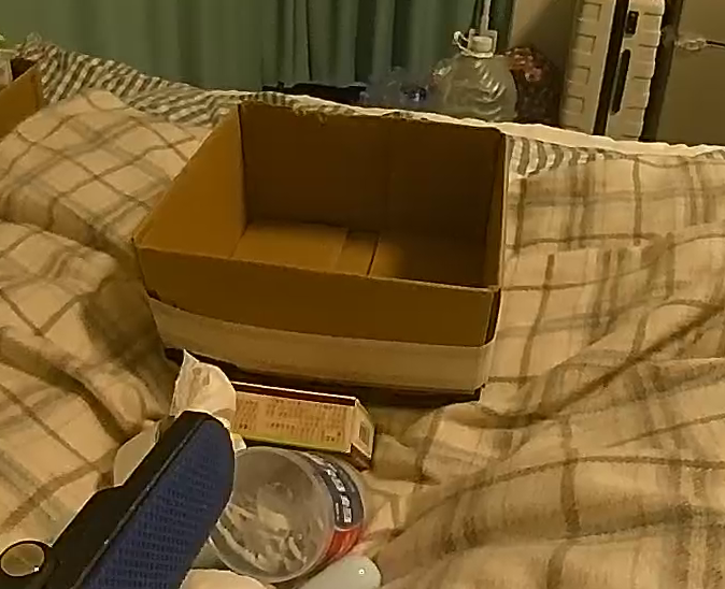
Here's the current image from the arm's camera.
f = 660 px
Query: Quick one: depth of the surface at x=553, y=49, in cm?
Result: 229.7cm.
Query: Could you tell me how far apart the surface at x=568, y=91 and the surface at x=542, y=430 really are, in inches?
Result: 74.2in.
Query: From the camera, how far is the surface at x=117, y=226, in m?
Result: 0.489m.
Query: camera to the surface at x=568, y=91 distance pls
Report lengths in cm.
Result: 201.0cm.
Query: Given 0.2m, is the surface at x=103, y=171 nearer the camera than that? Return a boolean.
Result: False
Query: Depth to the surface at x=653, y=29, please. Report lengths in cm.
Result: 178.6cm.
